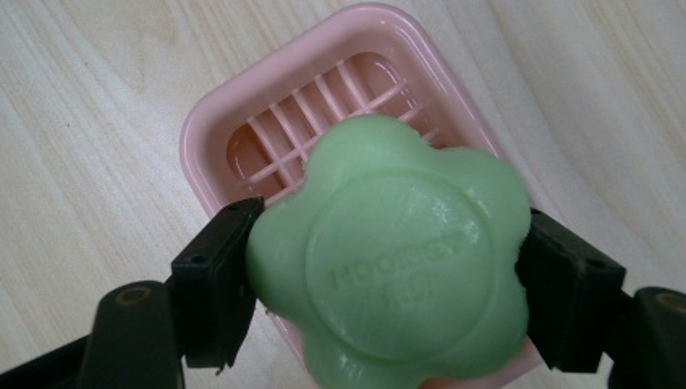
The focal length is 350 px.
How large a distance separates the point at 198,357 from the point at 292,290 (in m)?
0.022

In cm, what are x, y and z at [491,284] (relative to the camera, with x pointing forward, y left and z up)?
(7.1, -3.0, -1.8)

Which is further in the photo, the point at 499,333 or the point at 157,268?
the point at 157,268

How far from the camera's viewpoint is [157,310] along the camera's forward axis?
60 mm

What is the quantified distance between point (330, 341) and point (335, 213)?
26 mm

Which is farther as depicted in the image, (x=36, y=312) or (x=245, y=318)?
(x=36, y=312)

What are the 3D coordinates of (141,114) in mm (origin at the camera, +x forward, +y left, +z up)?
(140, 80, 32)

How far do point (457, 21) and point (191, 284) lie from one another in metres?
0.129

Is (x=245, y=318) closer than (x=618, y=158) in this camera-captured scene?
Yes

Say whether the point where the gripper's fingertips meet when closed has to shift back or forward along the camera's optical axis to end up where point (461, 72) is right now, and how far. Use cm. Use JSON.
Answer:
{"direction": "forward", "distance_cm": 2.2}

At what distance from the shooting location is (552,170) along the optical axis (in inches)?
5.28

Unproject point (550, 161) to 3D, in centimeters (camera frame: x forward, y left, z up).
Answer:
(13.4, -8.0, 1.3)

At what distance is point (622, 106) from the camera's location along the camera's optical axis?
0.433ft

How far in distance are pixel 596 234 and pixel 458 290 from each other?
99 mm

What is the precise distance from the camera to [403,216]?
0.068 meters

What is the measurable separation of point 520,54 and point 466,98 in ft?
0.161

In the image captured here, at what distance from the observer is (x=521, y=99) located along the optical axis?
134 mm

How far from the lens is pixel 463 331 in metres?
0.070

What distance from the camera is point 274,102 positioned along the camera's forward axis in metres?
0.110

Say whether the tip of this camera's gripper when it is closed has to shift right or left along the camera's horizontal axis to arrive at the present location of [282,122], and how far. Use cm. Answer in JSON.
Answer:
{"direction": "left", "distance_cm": 2.9}

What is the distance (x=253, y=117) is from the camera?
11.1cm

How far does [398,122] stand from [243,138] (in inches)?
2.55

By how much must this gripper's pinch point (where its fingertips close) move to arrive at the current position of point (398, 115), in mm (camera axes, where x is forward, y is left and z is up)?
(7, -10, 33)

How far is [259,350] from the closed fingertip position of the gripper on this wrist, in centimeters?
7.4

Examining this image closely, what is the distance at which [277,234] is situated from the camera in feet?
0.241
